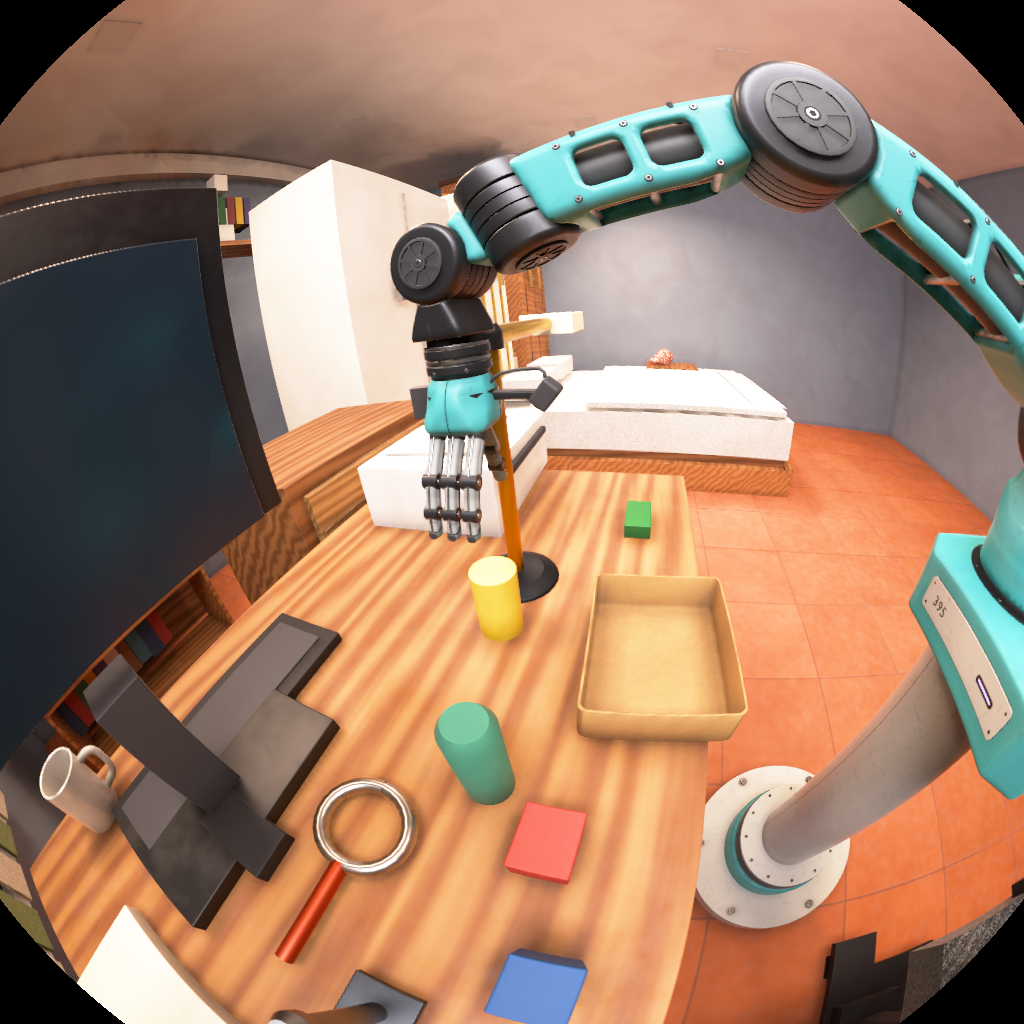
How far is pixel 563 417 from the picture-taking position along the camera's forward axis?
234.0cm

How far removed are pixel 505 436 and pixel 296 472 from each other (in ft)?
1.845

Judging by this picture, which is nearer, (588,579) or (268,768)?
(268,768)

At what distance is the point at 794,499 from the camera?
2.022 metres

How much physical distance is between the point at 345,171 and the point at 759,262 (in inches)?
145.16

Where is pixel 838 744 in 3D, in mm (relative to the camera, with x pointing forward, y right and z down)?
(743, 1021, 727)

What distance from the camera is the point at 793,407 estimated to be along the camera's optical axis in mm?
3273

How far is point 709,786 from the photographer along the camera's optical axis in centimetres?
78.6

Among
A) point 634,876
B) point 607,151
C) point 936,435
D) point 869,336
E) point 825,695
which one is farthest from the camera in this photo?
point 869,336

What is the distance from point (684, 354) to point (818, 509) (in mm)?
2239

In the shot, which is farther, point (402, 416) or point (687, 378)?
point (687, 378)

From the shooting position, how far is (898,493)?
1.879 m

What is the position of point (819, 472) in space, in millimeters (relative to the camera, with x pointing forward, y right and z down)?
(2300, 2354, -302)

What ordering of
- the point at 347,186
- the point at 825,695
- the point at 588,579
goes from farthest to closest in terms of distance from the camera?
the point at 347,186, the point at 825,695, the point at 588,579

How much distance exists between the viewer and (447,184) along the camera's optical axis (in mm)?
2448

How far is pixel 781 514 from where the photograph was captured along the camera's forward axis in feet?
6.234

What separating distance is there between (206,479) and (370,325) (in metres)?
1.348

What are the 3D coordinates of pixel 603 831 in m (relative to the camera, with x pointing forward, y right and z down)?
(0.243, 0.078, 0.271)

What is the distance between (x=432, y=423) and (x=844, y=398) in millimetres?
4680

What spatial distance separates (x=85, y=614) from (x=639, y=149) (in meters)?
0.505

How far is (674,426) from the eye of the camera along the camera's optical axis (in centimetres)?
213.9

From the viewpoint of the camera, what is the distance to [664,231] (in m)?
2.876
